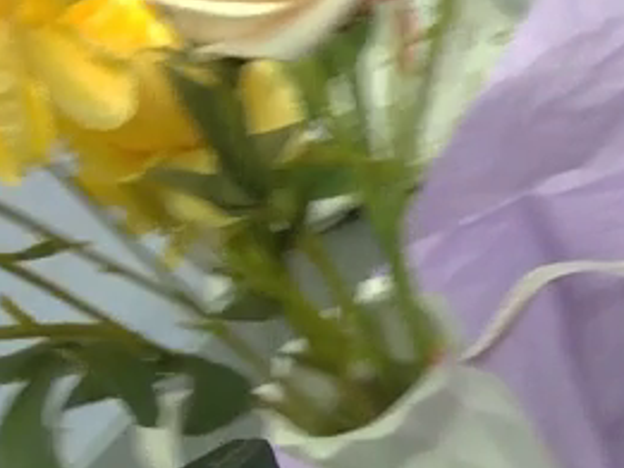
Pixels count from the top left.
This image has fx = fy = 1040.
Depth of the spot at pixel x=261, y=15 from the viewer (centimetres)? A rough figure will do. 23 cm.
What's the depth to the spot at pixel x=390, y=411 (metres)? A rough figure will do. 0.33 m.
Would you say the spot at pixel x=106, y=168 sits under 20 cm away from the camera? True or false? False.
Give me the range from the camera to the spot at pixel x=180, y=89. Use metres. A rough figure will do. 0.26 m.
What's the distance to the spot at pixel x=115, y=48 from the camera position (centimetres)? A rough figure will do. 24 cm.
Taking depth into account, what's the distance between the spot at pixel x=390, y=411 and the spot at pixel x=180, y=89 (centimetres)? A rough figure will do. 12 cm.
